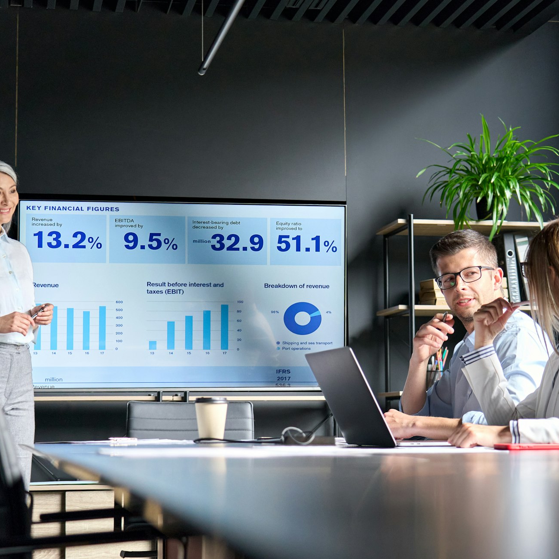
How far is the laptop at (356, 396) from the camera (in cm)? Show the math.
Edges: (327, 349), (374, 446)
Real size ≈ 24.2 cm
Size in pixels = √((374 - 327)² + (446 - 349)²) = 108 px
Focal length ≈ 780 px
Depth = focal length × real size / size in pixels = 780 × 24.2 / 108 = 174.8 cm
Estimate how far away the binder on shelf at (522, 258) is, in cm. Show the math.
Edges: (521, 234), (528, 298)
Real size ≈ 36.3 cm
Size in pixels = √((528 - 521)² + (298 - 234)²) = 64 px
Depth = focal length × real size / size in pixels = 780 × 36.3 / 64 = 442.4 cm
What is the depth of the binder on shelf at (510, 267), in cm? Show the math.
Edges: (502, 233), (514, 301)
Real size ≈ 39.2 cm
Size in pixels = √((514 - 502)² + (301 - 233)²) = 69 px
Depth = focal length × real size / size in pixels = 780 × 39.2 / 69 = 443.1 cm
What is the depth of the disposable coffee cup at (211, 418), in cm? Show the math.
Edges: (211, 397), (211, 439)
Real size ≈ 11.3 cm
Size in pixels = 439 - 397 = 42 px
Depth = focal length × real size / size in pixels = 780 × 11.3 / 42 = 209.9 cm
